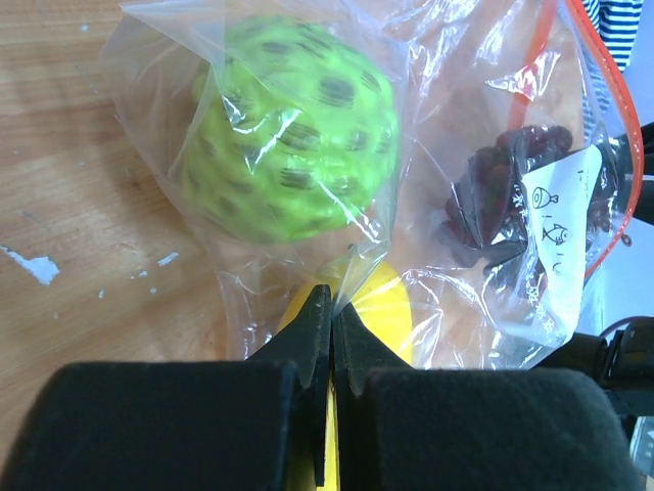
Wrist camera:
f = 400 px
In this image, is point column 413, row 209 over 40 cm away from the camera? Return a boolean. Answer: False
Say how far point column 413, row 209 is from point column 597, row 312. (in cm) Answer: 61.7
Does point column 121, row 461 or point column 484, row 152 sit farther from the camera? Answer: point column 484, row 152
Is point column 42, row 68 nearer to the camera than point column 597, row 312, or the other way round? Answer: point column 42, row 68
Please report the distance between the lens and point column 155, row 126. (in cm) Answer: 14.3
the camera and point column 498, row 102 more than 40 cm apart? Return a boolean. Answer: False
